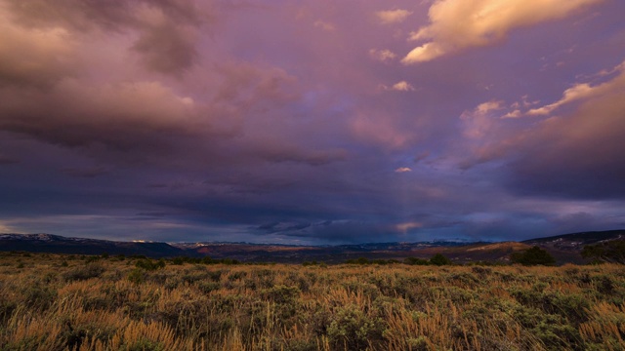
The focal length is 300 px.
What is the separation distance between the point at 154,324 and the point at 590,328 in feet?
24.7

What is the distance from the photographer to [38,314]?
616cm

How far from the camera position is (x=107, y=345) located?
457 cm

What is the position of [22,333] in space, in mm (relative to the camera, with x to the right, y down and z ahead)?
(-4486, 2458, 4648)

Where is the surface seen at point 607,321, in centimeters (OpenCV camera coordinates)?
(502, 248, 510)

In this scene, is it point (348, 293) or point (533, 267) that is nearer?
point (348, 293)

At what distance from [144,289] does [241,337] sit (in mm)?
6554

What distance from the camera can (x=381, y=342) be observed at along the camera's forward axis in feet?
17.7

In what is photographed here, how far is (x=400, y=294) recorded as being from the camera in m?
10.1

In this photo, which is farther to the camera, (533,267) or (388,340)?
(533,267)

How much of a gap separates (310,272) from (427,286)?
9.27 metres

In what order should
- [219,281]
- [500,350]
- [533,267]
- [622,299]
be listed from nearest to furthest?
[500,350]
[622,299]
[219,281]
[533,267]

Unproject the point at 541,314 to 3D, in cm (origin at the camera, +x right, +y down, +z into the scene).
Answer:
(473, 287, 619)

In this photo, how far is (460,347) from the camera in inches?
183

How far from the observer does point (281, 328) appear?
684 centimetres

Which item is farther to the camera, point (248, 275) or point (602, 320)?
point (248, 275)

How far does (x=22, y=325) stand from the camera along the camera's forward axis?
193 inches

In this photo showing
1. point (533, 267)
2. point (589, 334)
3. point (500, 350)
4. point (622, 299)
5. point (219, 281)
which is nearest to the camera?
point (500, 350)

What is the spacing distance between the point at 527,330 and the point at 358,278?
9.42 meters

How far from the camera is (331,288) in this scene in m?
11.5

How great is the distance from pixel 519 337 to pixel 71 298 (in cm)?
1058

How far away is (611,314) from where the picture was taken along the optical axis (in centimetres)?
546

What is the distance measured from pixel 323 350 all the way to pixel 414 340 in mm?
1520
